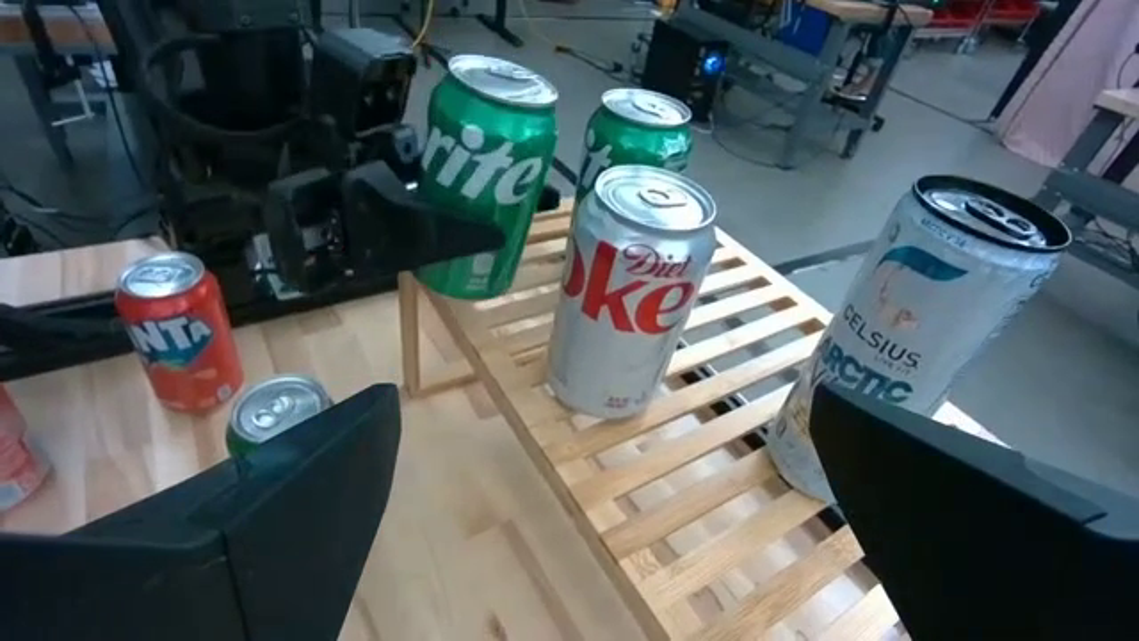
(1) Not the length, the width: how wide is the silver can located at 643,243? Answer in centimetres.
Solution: Around 6.0 centimetres.
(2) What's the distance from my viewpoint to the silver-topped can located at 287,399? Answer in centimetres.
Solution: Around 34.8 centimetres.
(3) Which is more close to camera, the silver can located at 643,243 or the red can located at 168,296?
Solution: The silver can.
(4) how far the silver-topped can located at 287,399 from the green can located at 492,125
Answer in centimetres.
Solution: Around 21.1 centimetres.
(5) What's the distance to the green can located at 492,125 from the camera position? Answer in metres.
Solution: Around 0.260 metres.
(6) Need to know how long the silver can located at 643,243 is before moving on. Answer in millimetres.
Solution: Around 125 millimetres.
